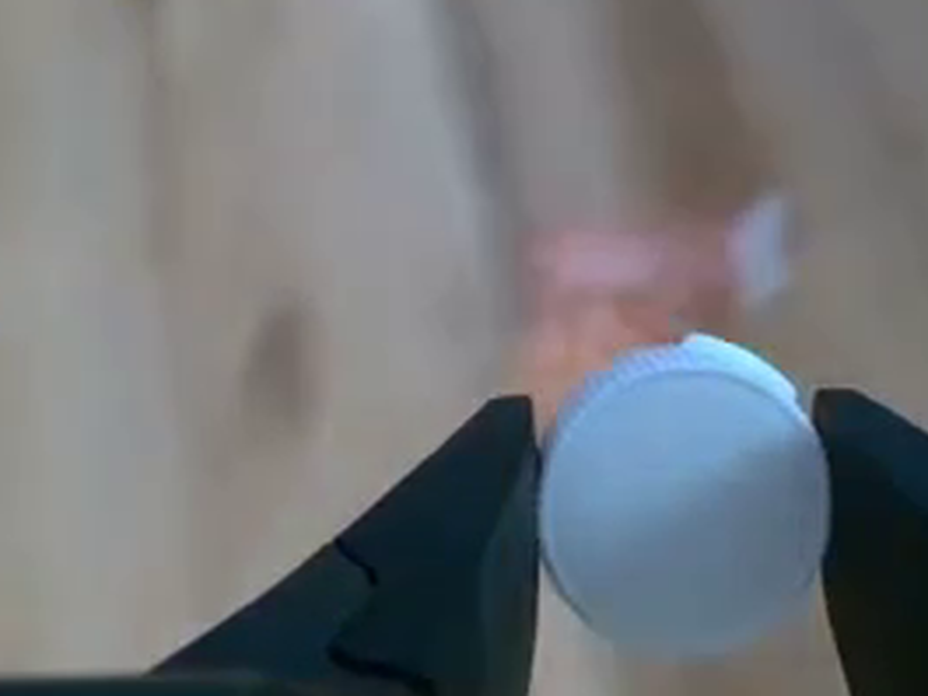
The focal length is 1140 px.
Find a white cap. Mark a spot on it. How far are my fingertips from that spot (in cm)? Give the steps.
Where the fingertips would meet: at (687, 439), depth ≈ 10.9 cm
White cap: at (681, 505), depth ≈ 9.6 cm
Forward = object depth - fingertip depth = 9.6 - 10.9 = -1.3 cm
Right of the fingertips ≈ -0.2 cm
Down from the fingertips ≈ 0.4 cm
Distance = √(forward² + right² + down²) = √((-1.3)² + (-0.2)² + 0.4²) = 1.4 cm
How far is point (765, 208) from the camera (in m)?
0.328
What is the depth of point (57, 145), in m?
0.360
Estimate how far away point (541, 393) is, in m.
0.308
